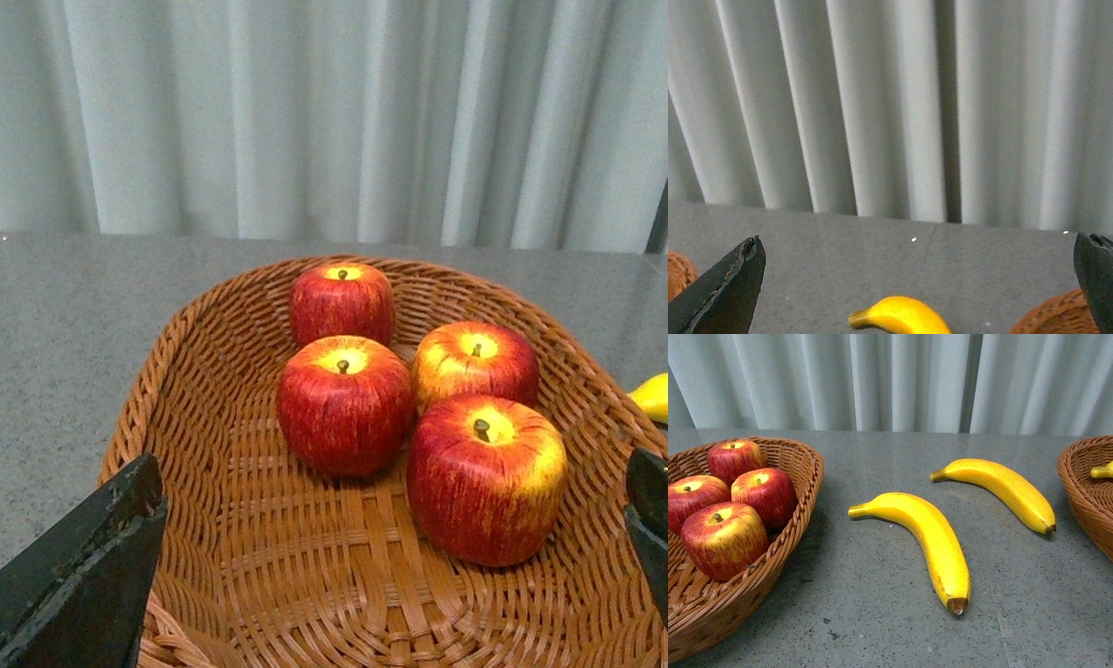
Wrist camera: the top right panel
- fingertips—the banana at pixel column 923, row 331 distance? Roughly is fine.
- roughly 31 cm
